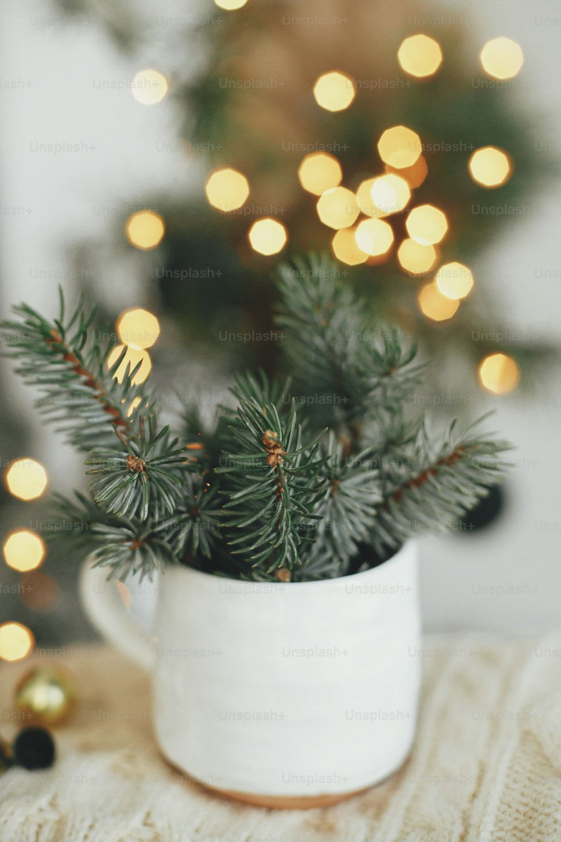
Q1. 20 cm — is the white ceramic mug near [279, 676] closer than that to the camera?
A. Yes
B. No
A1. B. No

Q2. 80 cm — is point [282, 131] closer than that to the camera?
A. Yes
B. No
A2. A. Yes

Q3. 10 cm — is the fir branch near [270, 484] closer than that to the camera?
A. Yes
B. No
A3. B. No

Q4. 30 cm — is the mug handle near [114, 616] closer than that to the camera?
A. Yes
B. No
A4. B. No

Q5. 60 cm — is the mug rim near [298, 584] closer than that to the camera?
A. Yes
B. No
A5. A. Yes

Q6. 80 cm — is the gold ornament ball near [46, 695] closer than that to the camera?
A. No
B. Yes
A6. B. Yes

